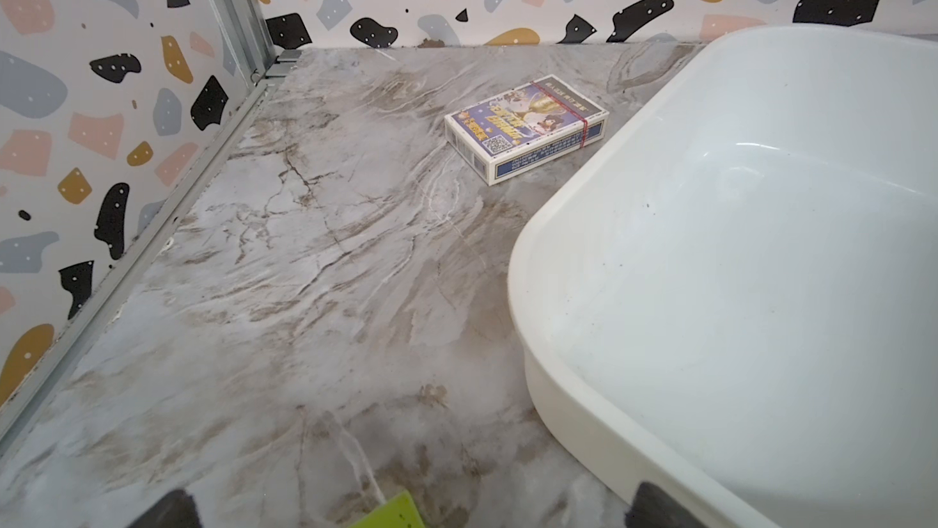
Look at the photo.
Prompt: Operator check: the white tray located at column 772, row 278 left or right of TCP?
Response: Right.

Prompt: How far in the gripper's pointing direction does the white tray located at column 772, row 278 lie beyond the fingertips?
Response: ~10.8 cm.

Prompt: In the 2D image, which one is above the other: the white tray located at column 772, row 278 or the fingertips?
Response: The white tray located at column 772, row 278.

